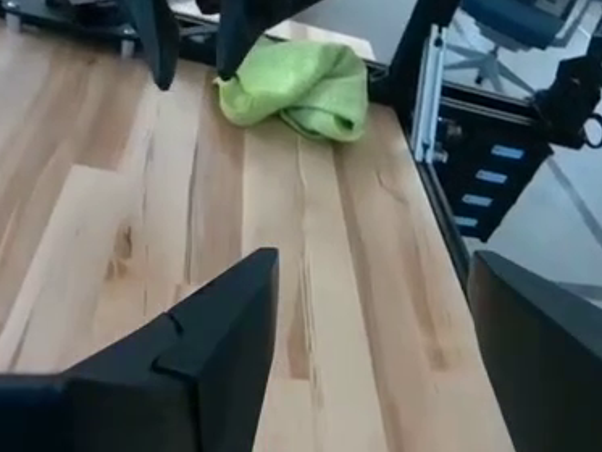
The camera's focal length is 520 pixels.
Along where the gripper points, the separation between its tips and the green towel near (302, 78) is 0.406 m.
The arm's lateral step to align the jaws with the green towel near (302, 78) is 0.044 m to the left.
